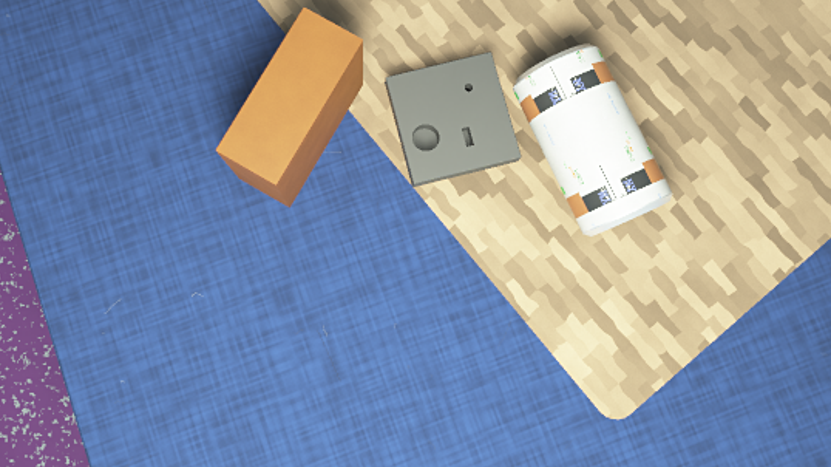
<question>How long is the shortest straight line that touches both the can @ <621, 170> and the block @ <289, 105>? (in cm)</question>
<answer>Roughly 10.8 centimetres</answer>
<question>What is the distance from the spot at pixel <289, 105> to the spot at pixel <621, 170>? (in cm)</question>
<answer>Roughly 22.3 centimetres</answer>
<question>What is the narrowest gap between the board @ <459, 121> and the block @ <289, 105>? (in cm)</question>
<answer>Roughly 1.7 centimetres</answer>
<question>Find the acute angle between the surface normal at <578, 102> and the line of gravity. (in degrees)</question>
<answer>Roughly 12°</answer>
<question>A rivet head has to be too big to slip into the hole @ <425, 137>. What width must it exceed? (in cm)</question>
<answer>Roughly 2.0 centimetres</answer>
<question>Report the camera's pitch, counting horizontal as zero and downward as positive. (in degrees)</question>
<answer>Roughly 83°</answer>
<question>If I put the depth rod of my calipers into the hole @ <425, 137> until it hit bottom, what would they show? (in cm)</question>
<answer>Roughly 1.4 centimetres</answer>
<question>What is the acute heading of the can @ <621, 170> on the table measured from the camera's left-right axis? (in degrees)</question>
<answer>Roughly 66°</answer>
